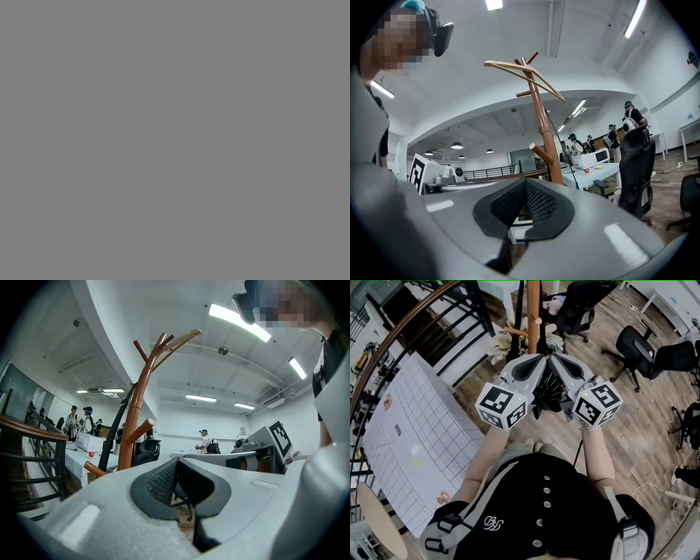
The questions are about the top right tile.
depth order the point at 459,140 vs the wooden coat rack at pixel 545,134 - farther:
point at 459,140
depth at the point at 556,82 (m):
1.33
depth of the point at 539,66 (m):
1.50
